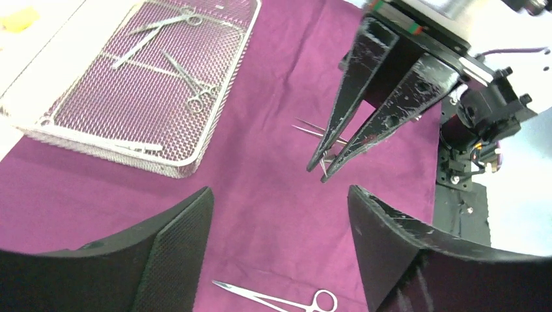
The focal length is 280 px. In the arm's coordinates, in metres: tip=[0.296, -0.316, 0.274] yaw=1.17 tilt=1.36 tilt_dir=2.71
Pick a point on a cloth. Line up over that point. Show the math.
Cloth: at (75, 197)
Spot straight below the gripper: (254, 259)
Error right in the picture ≈ -0.238 m
Error up in the picture ≈ 0.069 m
Picture right, in the arm's axes = (cos(yaw), sin(yaw)) = (cos(1.17), sin(1.17)) = (0.390, 0.921)
Picture up, in the arm's axes = (-sin(yaw), cos(yaw)) = (-0.921, 0.390)
Move = error right × picture right + error up × picture up = -0.238 × (0.390, 0.921) + 0.069 × (-0.921, 0.390) = (-0.156, -0.192) m
Goal = tip + move = (0.296, -0.316) + (-0.156, -0.192) = (0.140, -0.508) m
Length of the move = √((-0.156)² + (-0.192)²) = 0.247 m
Lined up already (within 0.02 m)? 0.247 ≥ 0.02, so no
